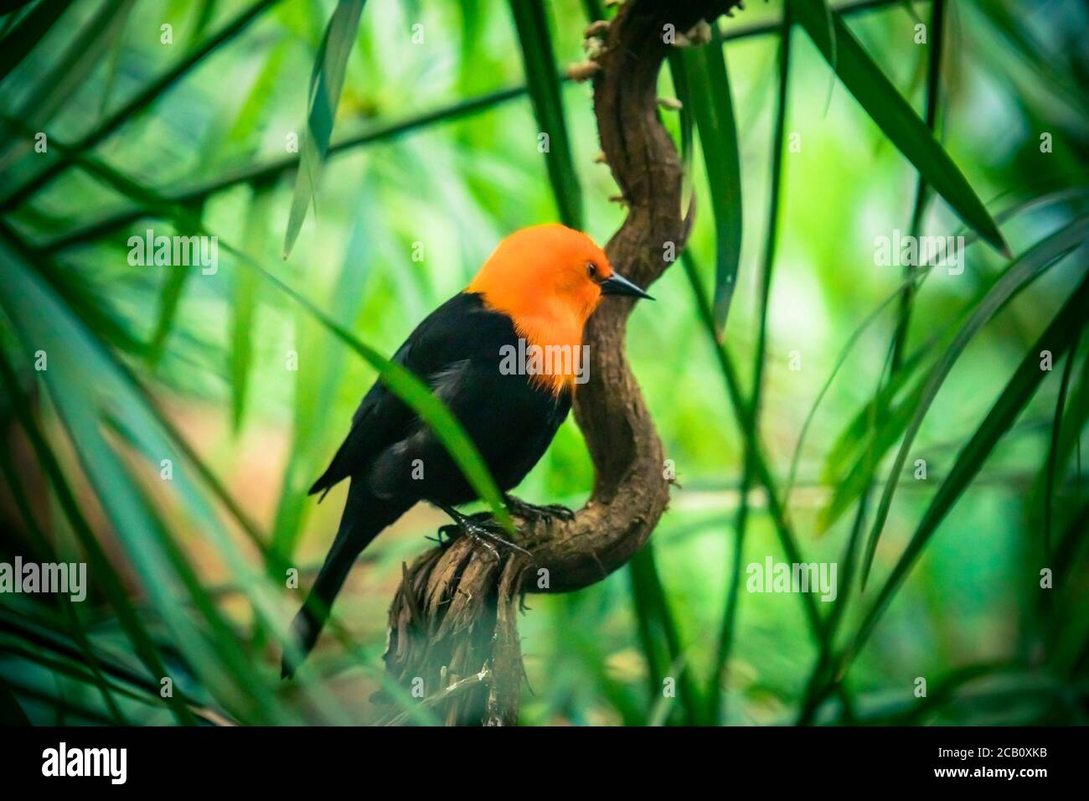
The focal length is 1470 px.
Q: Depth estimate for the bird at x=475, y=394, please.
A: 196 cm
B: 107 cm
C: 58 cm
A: C
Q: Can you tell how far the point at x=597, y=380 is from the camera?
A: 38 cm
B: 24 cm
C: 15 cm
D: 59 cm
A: D
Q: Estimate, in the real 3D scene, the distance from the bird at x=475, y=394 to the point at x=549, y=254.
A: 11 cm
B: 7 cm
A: B
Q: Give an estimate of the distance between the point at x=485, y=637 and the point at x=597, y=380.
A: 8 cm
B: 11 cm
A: B
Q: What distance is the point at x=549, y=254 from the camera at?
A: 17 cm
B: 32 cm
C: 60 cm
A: C
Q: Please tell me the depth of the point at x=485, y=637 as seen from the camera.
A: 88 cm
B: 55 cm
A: B
